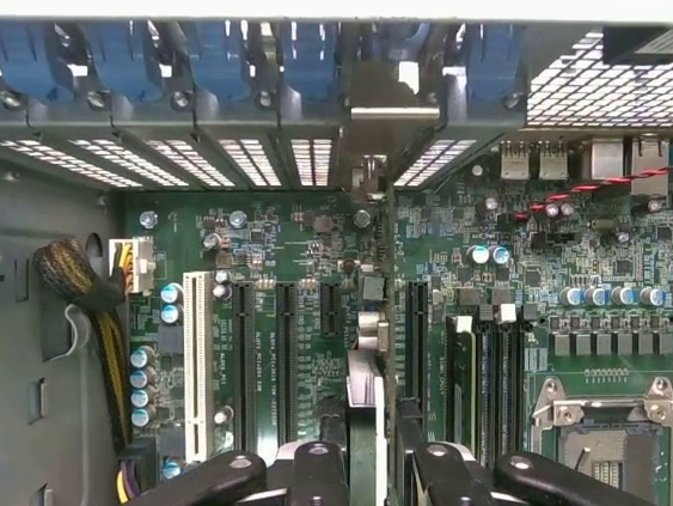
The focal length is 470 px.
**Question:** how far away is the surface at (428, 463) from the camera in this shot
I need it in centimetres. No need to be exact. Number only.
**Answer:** 10

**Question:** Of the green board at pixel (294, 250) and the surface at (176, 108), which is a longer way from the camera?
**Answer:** green board at pixel (294, 250)

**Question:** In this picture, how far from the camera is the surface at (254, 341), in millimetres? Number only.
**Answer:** 221

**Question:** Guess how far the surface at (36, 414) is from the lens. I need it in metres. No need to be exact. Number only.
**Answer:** 0.16

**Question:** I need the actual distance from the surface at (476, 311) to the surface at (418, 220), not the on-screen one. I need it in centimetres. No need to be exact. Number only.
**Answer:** 5

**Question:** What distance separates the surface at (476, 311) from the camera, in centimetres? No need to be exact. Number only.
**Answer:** 21

